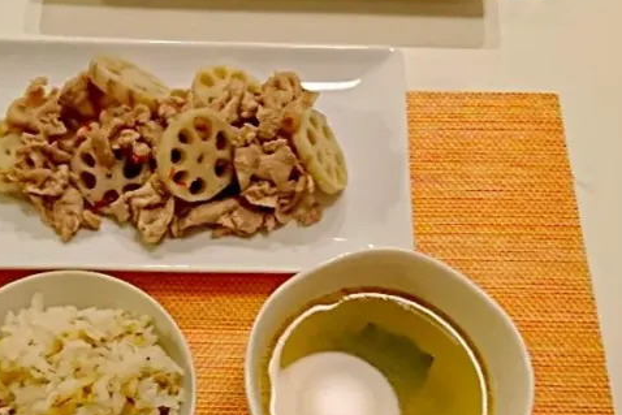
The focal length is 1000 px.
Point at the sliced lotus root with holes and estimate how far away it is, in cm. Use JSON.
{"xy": [197, 155], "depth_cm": 52.0}
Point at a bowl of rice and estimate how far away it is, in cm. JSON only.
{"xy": [60, 401], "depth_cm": 43.4}
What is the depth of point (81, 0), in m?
0.635
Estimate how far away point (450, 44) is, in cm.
61.9
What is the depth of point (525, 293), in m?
0.535
